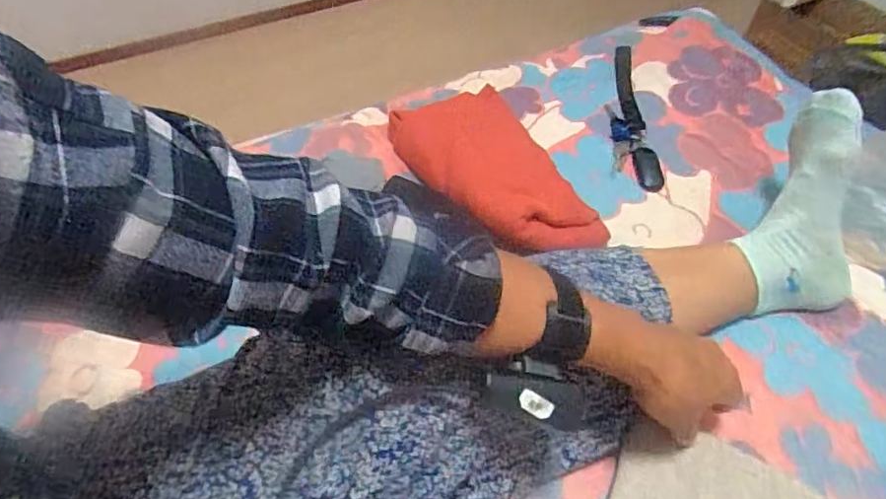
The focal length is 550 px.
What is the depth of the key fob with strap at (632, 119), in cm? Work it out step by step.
Edge pixels: (616, 46), (654, 193)
Actual size ≈ 20.1 cm
Size in pixels = √((654 − 616)² + (193 − 46)²) = 152 px
Distance = focal length × actual size / size in pixels = 550 × 20.1 / 152 = 72.7 cm
